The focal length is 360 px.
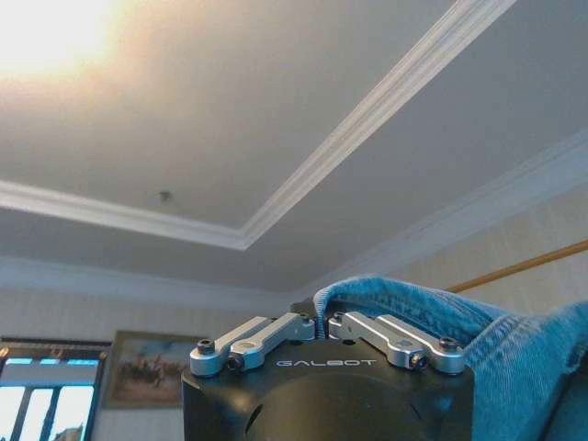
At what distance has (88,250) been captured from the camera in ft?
9.282

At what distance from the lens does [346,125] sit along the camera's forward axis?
6.091 ft

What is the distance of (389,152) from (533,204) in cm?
88.2

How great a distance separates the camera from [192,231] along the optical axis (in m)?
2.738

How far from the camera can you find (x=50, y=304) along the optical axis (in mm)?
2932

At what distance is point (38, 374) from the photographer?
267.9cm

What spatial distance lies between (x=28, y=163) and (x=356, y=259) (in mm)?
2438

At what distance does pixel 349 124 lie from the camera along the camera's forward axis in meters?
1.840

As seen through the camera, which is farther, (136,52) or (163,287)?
(163,287)

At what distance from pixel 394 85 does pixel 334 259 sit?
184.3 centimetres

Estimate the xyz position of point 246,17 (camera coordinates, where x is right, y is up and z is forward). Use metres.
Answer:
(-0.181, 0.778, 1.356)

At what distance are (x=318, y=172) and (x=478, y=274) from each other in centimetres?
116.0

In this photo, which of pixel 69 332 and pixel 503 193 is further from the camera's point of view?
pixel 69 332

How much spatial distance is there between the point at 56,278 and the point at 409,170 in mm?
2919

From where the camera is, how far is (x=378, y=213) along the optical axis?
8.184 ft

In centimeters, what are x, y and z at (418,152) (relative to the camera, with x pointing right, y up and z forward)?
(65.7, 38.1, 192.1)

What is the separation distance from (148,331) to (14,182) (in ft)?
5.373

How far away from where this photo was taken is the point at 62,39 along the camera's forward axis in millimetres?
1397

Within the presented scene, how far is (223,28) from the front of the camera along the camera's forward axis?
1392 millimetres

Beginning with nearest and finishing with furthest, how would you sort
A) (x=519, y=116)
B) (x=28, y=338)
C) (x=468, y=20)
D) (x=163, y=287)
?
(x=468, y=20) → (x=519, y=116) → (x=28, y=338) → (x=163, y=287)

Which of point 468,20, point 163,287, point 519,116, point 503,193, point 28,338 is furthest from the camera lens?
point 163,287

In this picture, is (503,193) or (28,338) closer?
(503,193)

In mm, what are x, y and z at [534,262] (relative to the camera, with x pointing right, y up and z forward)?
(1285, -203, 1927)
